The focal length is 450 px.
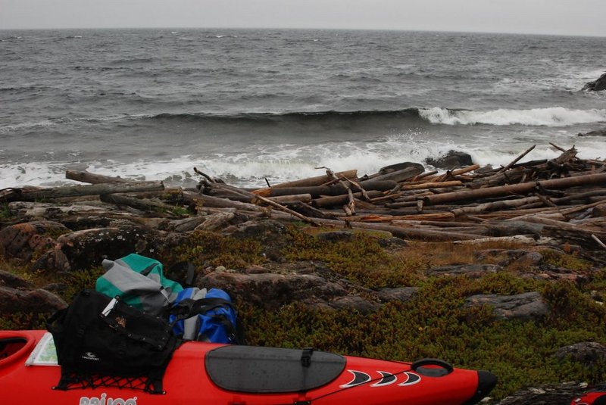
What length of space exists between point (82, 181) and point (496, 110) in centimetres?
3077

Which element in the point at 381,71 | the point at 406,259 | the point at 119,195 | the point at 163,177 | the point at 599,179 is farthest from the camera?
the point at 381,71

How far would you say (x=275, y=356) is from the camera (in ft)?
13.6

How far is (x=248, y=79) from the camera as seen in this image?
45.3 m

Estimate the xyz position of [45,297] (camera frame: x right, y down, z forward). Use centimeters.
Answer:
(-308, 113, 542)

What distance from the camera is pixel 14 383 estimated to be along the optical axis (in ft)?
12.8

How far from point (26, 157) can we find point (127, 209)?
16372 millimetres

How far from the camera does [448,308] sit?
577cm

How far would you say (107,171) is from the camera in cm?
1973

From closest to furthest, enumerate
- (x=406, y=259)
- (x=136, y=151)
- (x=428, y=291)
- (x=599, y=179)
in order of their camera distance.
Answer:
1. (x=428, y=291)
2. (x=406, y=259)
3. (x=599, y=179)
4. (x=136, y=151)

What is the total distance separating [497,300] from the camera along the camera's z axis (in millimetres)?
5848

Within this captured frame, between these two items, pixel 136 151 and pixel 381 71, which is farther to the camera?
pixel 381 71

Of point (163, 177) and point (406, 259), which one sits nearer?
point (406, 259)

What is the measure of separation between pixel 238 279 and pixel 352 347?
169 centimetres

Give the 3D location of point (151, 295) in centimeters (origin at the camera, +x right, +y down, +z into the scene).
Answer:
(-173, 107, 519)

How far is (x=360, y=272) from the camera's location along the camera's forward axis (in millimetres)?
6625

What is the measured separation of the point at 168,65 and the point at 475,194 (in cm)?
5023

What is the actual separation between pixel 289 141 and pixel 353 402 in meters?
23.0

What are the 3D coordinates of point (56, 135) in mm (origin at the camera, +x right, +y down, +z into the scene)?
(-13977, -3779, 25719)

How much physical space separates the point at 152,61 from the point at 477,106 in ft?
135

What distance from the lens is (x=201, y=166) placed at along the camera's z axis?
2061cm

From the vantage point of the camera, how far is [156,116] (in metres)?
30.3

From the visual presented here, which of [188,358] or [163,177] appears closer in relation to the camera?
[188,358]
